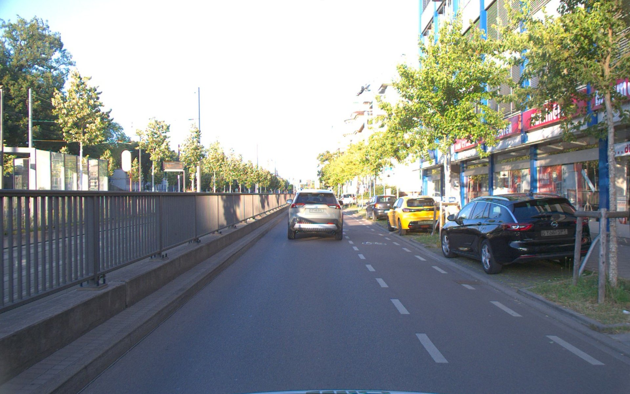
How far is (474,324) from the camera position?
6483 mm

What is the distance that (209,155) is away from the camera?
51.0m

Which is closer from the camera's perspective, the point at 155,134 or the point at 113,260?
the point at 113,260

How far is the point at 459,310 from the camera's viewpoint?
286 inches

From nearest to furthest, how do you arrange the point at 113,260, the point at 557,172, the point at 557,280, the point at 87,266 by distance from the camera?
the point at 87,266, the point at 113,260, the point at 557,280, the point at 557,172

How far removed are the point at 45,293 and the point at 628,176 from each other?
15.9 metres

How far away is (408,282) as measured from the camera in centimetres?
942

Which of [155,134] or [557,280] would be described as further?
[155,134]

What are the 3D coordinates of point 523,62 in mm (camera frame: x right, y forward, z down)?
(3109, 8119, -1917)

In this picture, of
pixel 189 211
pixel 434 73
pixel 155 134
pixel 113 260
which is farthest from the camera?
pixel 155 134

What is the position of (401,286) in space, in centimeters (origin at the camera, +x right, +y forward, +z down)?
(140, 908, 152)

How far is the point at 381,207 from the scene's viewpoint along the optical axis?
30.2 m

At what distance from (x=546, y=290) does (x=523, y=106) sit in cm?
273

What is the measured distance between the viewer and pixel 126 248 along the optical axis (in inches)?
263

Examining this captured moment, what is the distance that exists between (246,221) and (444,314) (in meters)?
13.5

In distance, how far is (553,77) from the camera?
7448mm

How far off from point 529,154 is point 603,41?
15.1 m

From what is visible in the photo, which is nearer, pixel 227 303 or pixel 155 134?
pixel 227 303

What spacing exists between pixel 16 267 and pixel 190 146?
37310mm

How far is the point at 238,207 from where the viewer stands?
16545 millimetres

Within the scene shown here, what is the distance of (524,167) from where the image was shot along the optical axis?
22.1m

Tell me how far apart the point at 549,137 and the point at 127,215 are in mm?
16183

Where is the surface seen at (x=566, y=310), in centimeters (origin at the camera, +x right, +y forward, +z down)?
(329, 709, 149)
